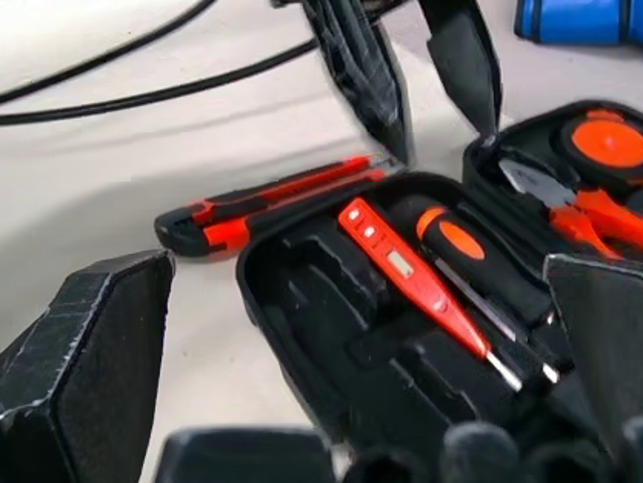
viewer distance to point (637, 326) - 0.075 m
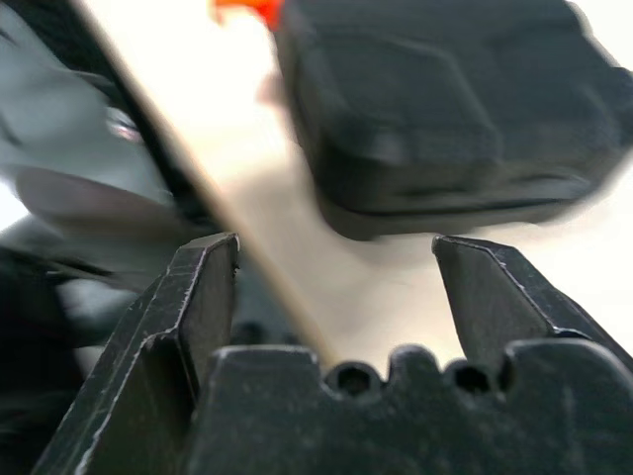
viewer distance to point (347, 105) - 0.133 m
